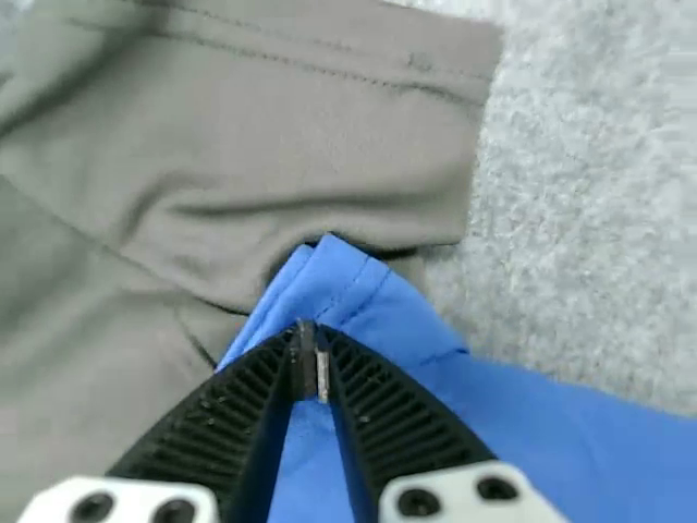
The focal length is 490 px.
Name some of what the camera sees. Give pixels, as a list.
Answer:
- grey-brown shirt [164, 163]

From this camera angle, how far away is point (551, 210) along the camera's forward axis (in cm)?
13.5

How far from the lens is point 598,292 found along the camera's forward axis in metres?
0.140

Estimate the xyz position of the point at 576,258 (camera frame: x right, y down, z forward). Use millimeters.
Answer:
(66, 1, 138)

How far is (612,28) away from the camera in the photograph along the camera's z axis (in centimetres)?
12.4

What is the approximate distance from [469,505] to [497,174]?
87mm

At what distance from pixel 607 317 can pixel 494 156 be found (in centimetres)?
5.7

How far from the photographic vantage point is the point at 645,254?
0.452ft

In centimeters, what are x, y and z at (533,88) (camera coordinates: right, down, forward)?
(5.0, -4.3, 12.7)

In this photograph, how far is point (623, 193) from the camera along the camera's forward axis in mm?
134

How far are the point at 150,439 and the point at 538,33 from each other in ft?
0.414

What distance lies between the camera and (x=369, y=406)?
96 millimetres

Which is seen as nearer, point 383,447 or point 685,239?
point 383,447

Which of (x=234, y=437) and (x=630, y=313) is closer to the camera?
(x=234, y=437)

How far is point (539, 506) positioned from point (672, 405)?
106mm

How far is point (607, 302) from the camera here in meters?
0.141

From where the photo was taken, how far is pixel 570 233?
0.136 meters

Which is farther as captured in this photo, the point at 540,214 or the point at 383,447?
the point at 540,214
